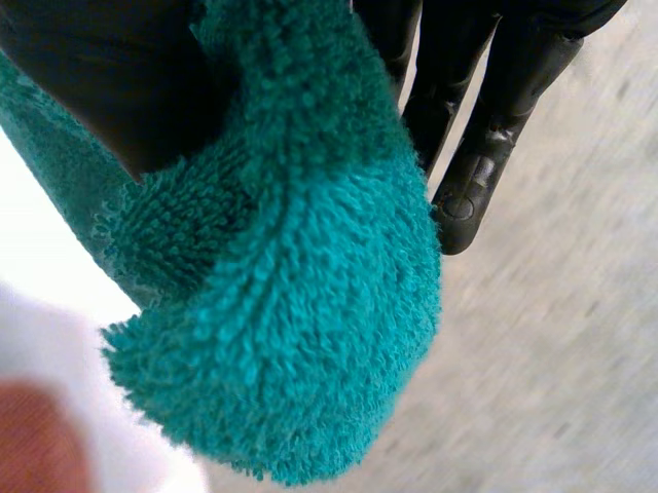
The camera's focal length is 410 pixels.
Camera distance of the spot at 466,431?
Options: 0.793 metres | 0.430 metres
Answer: 0.430 metres
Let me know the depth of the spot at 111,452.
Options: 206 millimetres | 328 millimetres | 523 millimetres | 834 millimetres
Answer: 328 millimetres
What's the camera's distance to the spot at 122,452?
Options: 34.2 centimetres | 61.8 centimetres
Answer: 34.2 centimetres
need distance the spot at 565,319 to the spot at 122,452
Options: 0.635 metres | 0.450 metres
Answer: 0.450 metres
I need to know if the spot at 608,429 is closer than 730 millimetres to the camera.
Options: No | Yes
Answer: Yes
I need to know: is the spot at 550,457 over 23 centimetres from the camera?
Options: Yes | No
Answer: Yes
